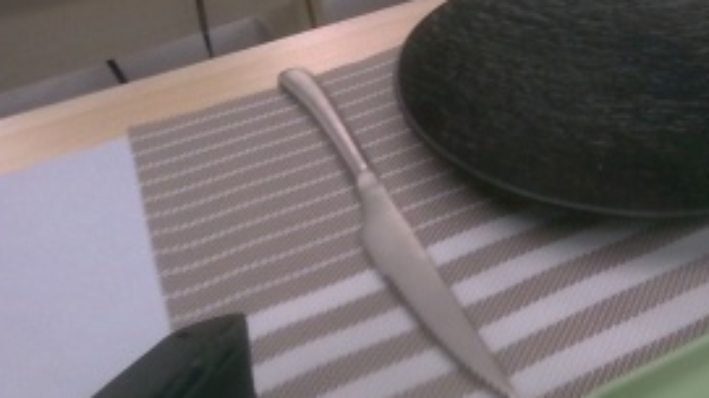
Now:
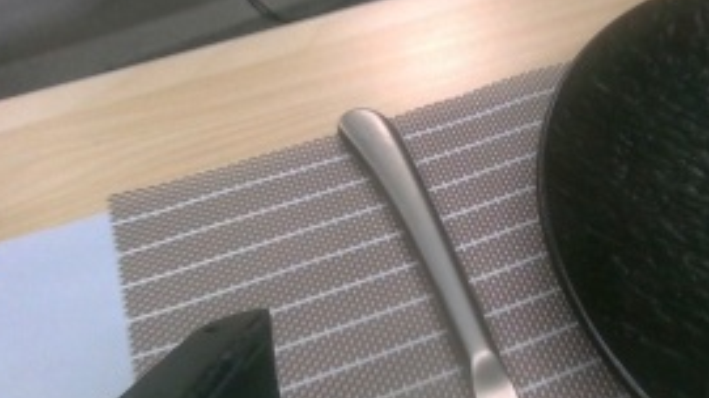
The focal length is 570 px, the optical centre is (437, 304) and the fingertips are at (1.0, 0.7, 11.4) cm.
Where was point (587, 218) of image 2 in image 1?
[425, 92]
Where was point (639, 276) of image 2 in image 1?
[459, 119]
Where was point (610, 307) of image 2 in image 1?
[436, 128]
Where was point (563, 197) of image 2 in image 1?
[411, 83]
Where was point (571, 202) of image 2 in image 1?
[416, 85]
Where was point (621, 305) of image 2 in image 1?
[443, 127]
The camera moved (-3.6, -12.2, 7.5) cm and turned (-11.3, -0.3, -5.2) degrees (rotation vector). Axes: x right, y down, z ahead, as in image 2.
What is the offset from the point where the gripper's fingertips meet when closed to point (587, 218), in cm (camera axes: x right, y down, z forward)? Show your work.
In image 1: (425, 92)
Lens distortion: small
Without the rotation = (425, 92) rotated by (11.3, 0.3, 5.2) degrees = (454, -48)
Shift in y = -48 - 218 = -266 px
Pixels from centre = -48 - 304 = -352 px
Depth = (focal length * move down - pixels from centre * move ahead) / shift = (570 * (-12.2) - (-352) * 7.5) / (-266) = (-6954 - (-2640)) / (-266) = -4314 / (-266) = 16.2 cm
Right of the camera = (x - centre x) * depth / focal length = (587 - 437) * 16.2 / 570 = 4.3 cm
Down from the camera = (y - centre y) * depth / focal length = (218 - 304) * 16.2 / 570 = -2.4 cm
From the fingertips = (right, down, depth) - fingertips = (4.3, -2.4, 16.2) - (1.0, 0.7, 11.4) = (3.3, -3.1, 4.8) cm
Between the fingers? no
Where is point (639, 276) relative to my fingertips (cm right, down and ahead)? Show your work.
In image 1: (459, 119)
Lens distortion: small
Without the rotation = (459, 119) rotated by (11.3, 0.3, 5.2) degrees = (488, -12)
Shift in y = -12 - 276 = -288 px
Pixels from centre = -12 - 304 = -316 px
Depth = (focal length * move down - pixels from centre * move ahead) / shift = (570 * (-12.2) - (-316) * 7.5) / (-288) = (-6954 - (-2370)) / (-288) = -4584 / (-288) = 15.9 cm
Right of the camera = (x - centre x) * depth / focal length = (639 - 437) * 15.9 / 570 = 5.6 cm
Down from the camera = (y - centre y) * depth / focal length = (276 - 304) * 15.9 / 570 = -0.8 cm
From the fingertips = (right, down, depth) - fingertips = (5.6, -0.8, 15.9) - (1.0, 0.7, 11.4) = (4.6, -1.5, 4.5) cm
Between the fingers? no
